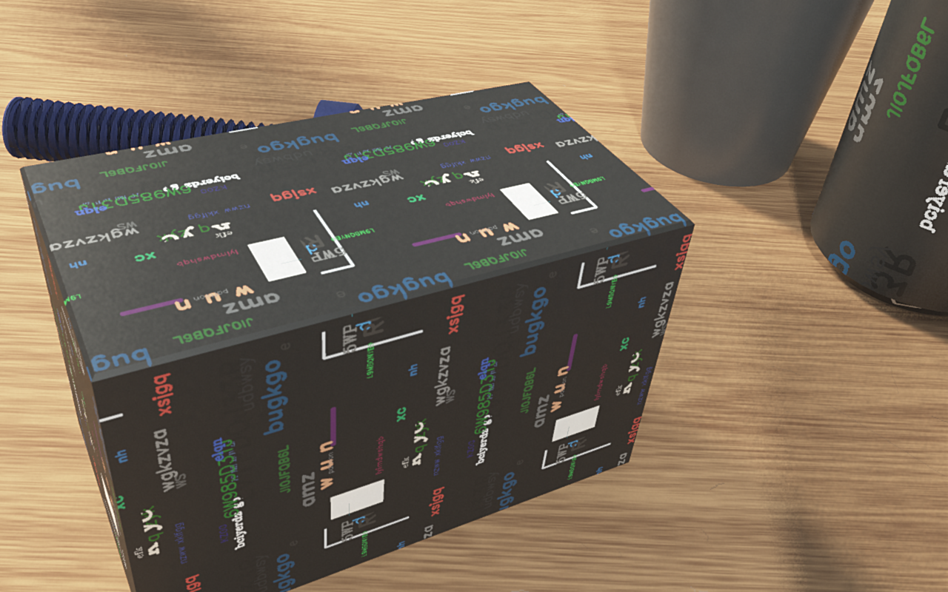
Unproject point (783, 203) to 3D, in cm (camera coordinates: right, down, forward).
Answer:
(11.1, -3.3, 35.2)

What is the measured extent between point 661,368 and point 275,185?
0.129m

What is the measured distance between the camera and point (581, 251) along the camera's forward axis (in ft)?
0.623

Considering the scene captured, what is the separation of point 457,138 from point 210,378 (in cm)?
8.4

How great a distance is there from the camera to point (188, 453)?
17.1 cm

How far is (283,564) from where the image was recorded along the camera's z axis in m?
0.203

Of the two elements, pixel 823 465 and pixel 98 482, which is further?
pixel 823 465

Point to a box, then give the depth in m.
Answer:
[350,328], 0.172 m

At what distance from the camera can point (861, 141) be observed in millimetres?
295

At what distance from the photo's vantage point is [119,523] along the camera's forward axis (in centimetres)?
17.9

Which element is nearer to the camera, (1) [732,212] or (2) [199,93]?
(1) [732,212]

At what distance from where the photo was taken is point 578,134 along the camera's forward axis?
0.225 meters

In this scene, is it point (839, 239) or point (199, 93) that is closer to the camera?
point (839, 239)

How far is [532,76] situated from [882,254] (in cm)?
17.3

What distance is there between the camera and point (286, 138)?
0.212 m

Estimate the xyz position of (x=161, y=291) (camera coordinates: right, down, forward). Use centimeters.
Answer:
(-5.4, -0.1, 16.9)

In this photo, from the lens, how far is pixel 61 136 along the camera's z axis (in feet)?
0.995

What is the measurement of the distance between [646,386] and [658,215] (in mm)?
47
